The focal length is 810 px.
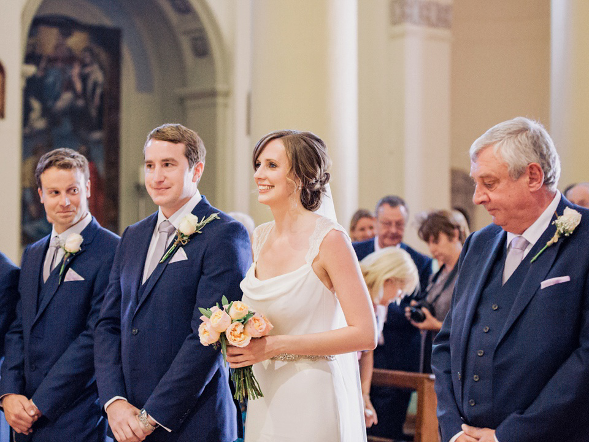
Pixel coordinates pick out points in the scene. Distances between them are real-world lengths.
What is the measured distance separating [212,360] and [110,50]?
10757 millimetres

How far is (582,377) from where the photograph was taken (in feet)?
8.96

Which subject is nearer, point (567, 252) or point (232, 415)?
point (567, 252)

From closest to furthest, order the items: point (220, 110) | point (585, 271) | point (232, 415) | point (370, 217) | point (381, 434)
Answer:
1. point (585, 271)
2. point (232, 415)
3. point (381, 434)
4. point (370, 217)
5. point (220, 110)

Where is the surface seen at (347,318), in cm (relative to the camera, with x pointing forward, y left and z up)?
(311, -21, -38)

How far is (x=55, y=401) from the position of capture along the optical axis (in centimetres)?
383

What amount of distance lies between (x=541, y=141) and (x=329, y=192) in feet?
3.10

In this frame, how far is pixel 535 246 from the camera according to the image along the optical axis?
9.68 ft

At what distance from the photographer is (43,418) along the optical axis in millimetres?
3893

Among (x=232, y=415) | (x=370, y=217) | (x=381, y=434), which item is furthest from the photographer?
(x=370, y=217)

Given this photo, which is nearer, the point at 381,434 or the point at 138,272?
the point at 138,272

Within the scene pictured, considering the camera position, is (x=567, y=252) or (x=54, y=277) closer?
(x=567, y=252)

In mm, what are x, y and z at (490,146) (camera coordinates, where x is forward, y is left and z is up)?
(2973, -724, 275)

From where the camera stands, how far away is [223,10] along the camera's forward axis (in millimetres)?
12414

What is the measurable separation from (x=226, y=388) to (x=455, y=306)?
1.07 meters

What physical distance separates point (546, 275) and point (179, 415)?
1588mm

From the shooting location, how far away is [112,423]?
11.2ft

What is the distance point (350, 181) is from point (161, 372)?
13.5ft

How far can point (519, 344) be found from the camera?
286cm

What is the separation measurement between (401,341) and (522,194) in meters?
2.77

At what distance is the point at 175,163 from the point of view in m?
3.60

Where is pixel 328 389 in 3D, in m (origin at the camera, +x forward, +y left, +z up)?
(3.21, -0.14, -0.67)

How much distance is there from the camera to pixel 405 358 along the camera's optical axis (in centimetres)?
553
